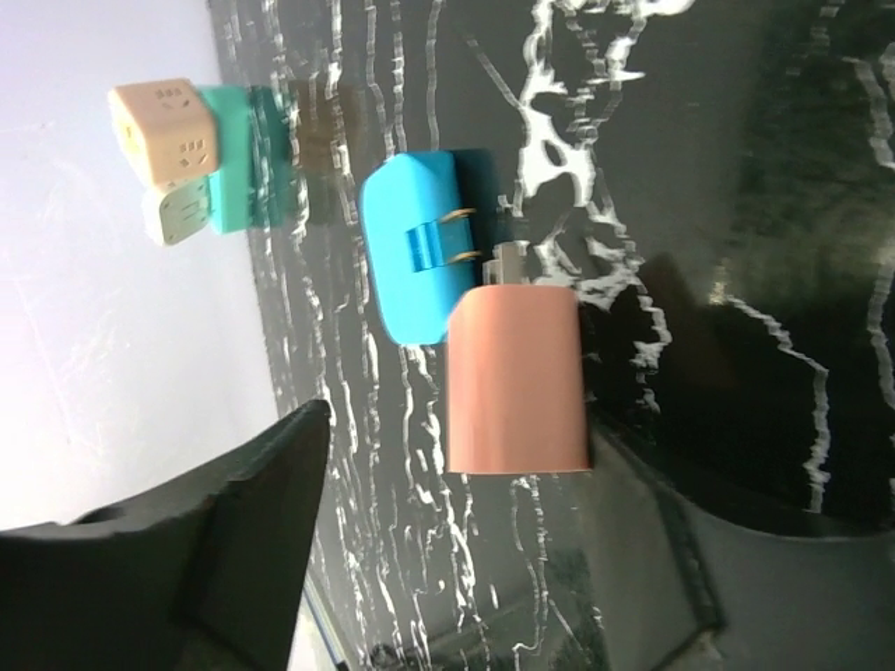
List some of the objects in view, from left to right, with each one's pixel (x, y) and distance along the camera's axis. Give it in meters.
1. beige plastic block: [167, 132]; 0.396 m
2. beige plastic block: [174, 213]; 0.479 m
3. blue plastic block: [411, 252]; 0.186 m

